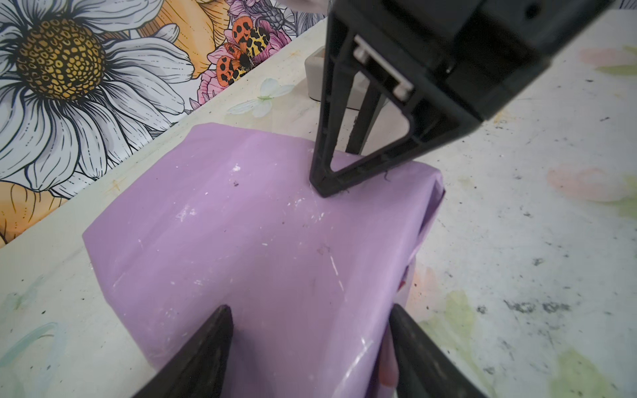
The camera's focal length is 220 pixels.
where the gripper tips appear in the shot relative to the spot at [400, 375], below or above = Above.
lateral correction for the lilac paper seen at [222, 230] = Left.
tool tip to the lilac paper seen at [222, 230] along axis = 47mm.
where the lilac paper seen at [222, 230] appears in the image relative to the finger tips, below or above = Above.
